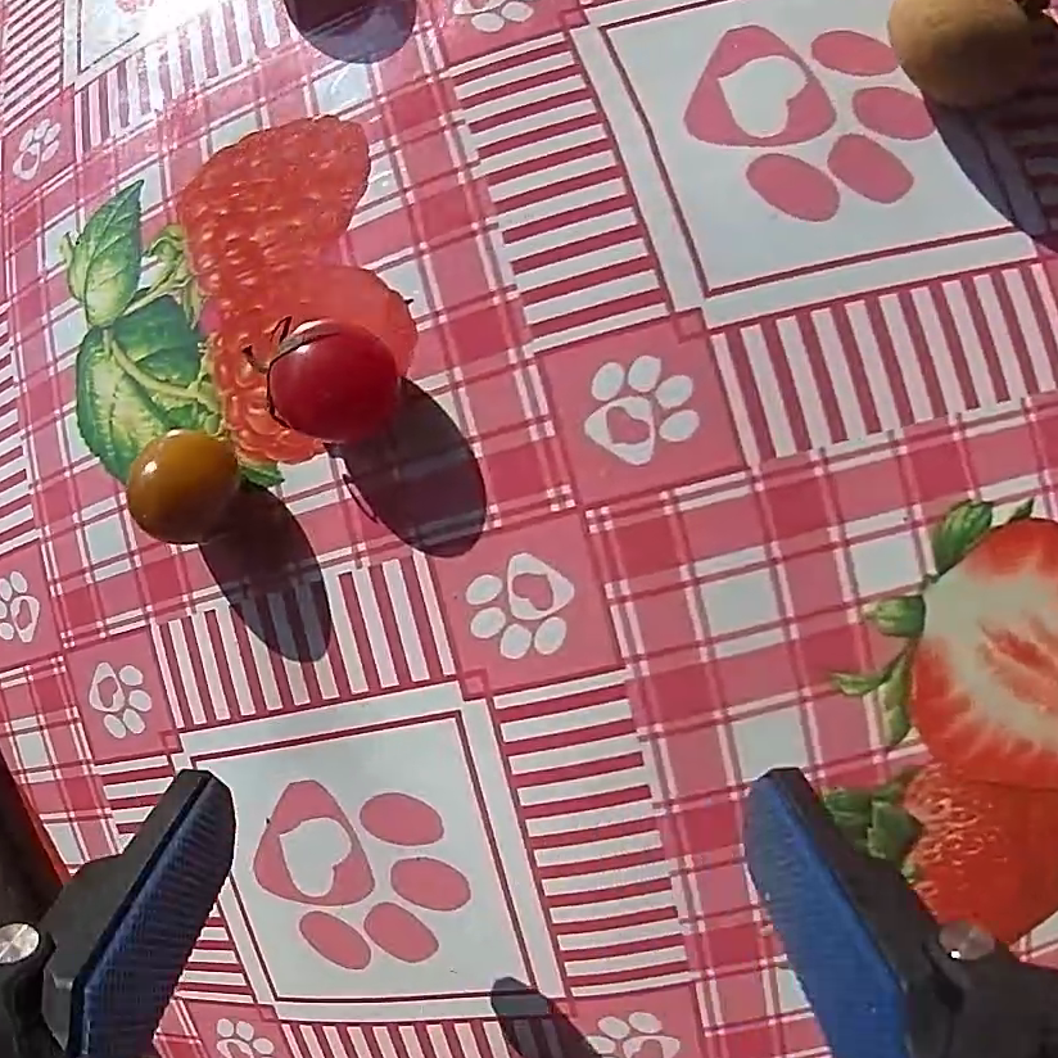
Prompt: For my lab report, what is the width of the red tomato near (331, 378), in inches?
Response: 0.9 in.

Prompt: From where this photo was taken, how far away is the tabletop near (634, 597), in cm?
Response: 13.5 cm.

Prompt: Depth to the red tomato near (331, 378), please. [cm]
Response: 12.8 cm.

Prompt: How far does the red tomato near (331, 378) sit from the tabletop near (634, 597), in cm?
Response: 6.4 cm.

